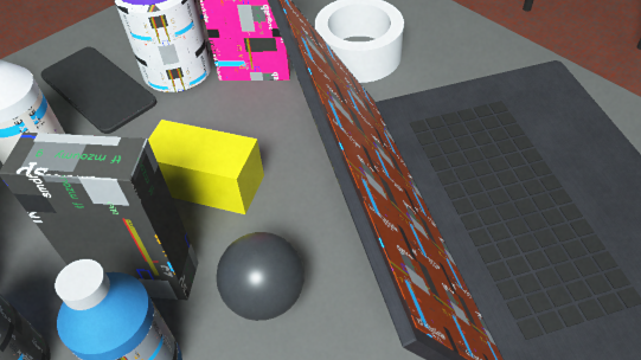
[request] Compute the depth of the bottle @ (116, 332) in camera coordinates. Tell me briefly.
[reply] About 390 mm.
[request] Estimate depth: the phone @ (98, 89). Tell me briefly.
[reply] 701 mm, roughly.
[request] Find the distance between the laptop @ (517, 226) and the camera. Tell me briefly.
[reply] 542 mm, roughly.
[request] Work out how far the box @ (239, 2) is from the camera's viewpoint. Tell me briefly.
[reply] Close to 625 mm.
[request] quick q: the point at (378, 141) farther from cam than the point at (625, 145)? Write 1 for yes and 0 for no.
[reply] 0
